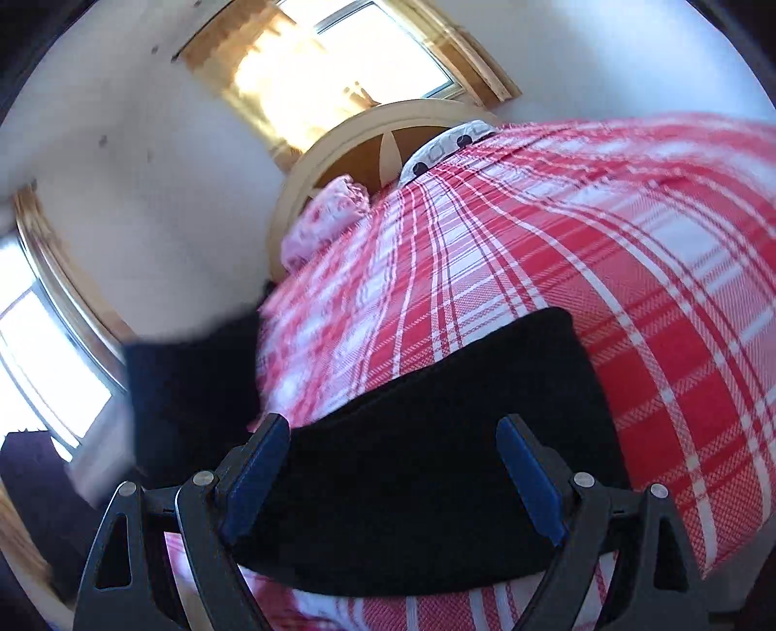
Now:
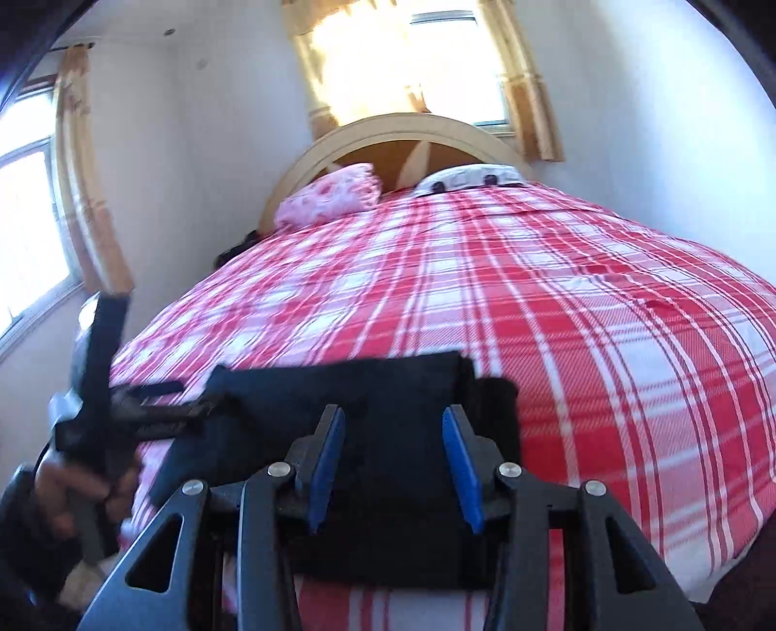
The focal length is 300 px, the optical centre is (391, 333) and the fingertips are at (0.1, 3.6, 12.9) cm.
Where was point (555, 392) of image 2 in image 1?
[610, 305]
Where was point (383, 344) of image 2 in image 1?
[423, 329]
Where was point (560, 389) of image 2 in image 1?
[614, 299]
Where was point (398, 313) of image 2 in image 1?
[427, 294]
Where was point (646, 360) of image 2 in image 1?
[684, 237]
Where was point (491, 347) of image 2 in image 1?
[528, 287]
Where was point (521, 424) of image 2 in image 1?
[590, 350]
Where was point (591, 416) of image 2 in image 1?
[656, 315]
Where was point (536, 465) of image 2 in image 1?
[618, 388]
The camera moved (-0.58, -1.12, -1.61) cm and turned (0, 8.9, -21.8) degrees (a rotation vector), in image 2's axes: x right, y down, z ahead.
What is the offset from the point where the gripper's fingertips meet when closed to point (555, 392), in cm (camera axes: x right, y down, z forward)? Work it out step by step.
Same point in image 1: (610, 305)
Lens distortion: too large to triangulate
Depth by eye ≈ 18.5 cm
Right of the camera ≈ 11.6 cm
Down from the camera ≈ 4.1 cm
From the fingertips = (right, down, depth) − fingertips = (11.6, 4.1, 18.5) − (0.1, 3.6, 12.9) = (11.5, 0.5, 5.6) cm
Between the fingers? no
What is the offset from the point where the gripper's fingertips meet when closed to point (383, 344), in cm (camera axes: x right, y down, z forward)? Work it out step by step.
Same point in image 1: (423, 329)
Lens distortion: small
With the camera's turn undone = (423, 329) rotated by (0, -8.9, 21.8) degrees = (377, 332)
Shift in y = 332 − 344 = -12 px
Pixels from centre = 332 − 333 = -1 px
Depth = (focal length × move down − pixels from centre × move ahead) / shift = (300 × (-1.12) − (-1) × (-1.61)) / (-12) = (-336 − 1.61) / (-12) = -337.61 / (-12) = 28.1 cm
Right of the camera = (x − centre x) × depth / focal length = (383 − 391) × 28.1 / 300 = -0.7 cm
Down from the camera = (y − centre y) × depth / focal length = (344 − 333) × 28.1 / 300 = 1.0 cm
From the fingertips = (right, down, depth) − fingertips = (-0.7, 1.0, 28.1) − (0.1, 3.6, 12.9) = (-0.8, -2.6, 15.2) cm
Between the fingers? no
